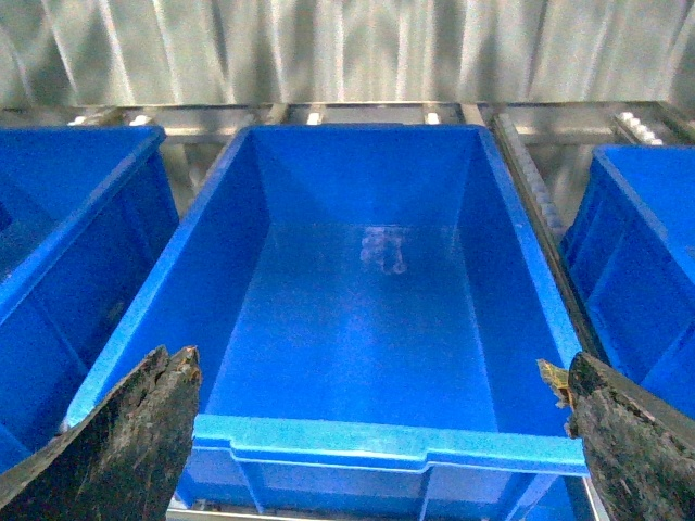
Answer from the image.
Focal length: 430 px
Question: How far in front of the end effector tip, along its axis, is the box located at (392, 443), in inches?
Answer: 3.7 in more.

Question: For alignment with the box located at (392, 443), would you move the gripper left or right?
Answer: It's right for the box located at (392, 443).

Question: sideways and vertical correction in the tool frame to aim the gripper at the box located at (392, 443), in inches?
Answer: It's 0.7 in to the right and 5.9 in down.

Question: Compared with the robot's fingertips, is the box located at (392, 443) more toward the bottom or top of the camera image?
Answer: The box located at (392, 443) is nearer the bottom of the camera image than the robot's fingertips.

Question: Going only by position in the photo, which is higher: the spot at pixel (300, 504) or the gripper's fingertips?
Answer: The gripper's fingertips are higher in the photo.

